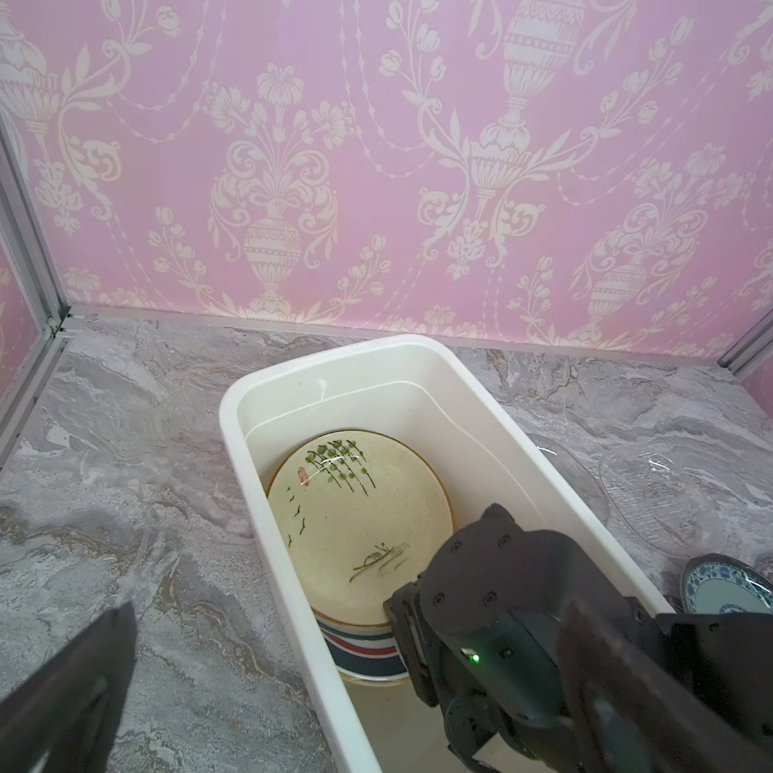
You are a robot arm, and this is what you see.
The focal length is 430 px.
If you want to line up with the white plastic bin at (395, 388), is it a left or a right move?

right

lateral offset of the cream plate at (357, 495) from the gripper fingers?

0.016 m to the right

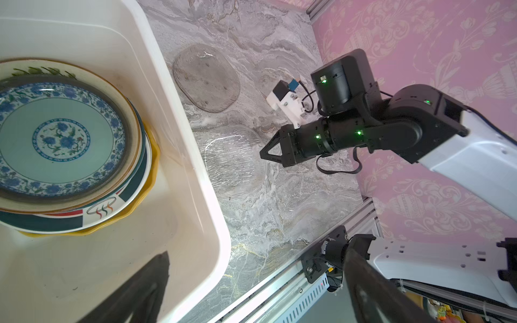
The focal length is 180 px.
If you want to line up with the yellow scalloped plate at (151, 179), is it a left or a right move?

left

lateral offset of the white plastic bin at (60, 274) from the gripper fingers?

0.276 m to the left

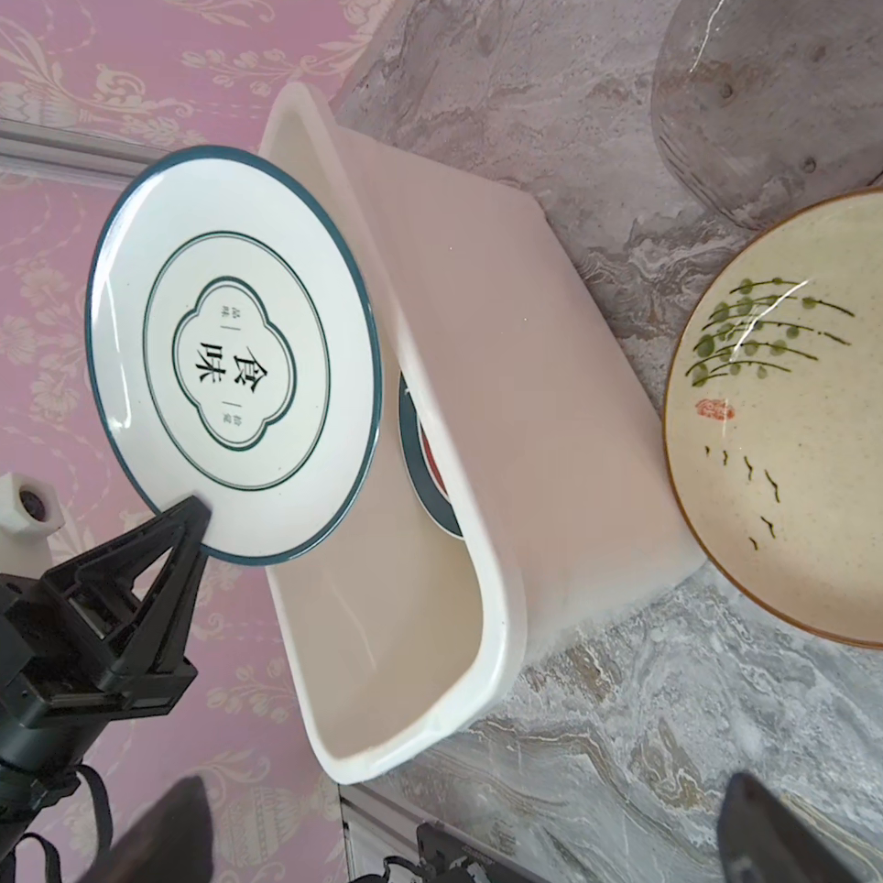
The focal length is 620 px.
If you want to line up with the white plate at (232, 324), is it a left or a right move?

left

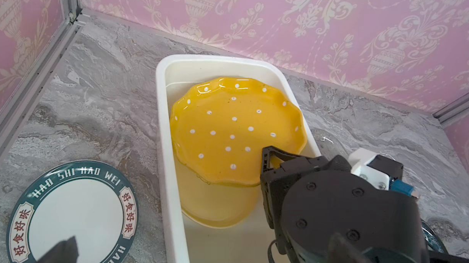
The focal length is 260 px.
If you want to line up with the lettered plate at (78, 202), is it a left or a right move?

left

